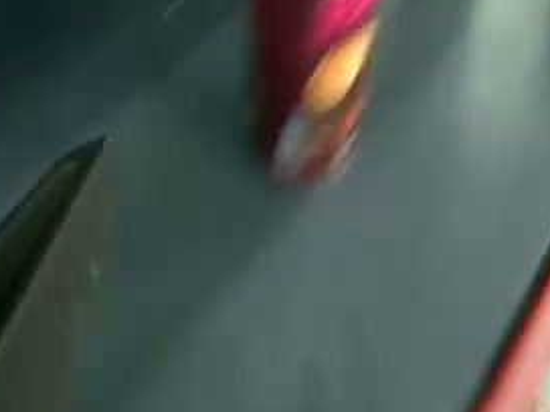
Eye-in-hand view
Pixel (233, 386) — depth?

Looks like 32.3 cm.

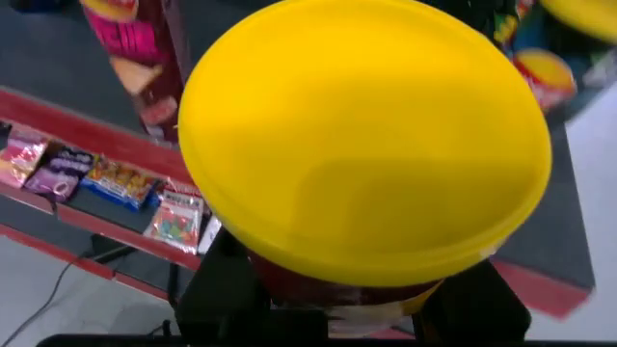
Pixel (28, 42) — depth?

Looks like 42.2 cm.

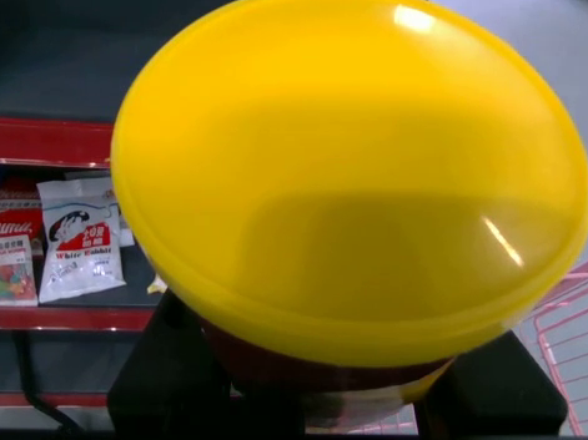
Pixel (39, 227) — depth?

Looks like 68.9 cm.

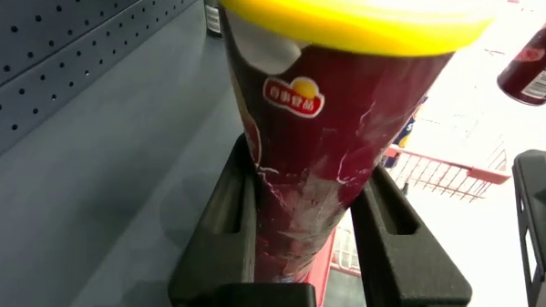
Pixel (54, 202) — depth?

Looks like 25.0 cm.

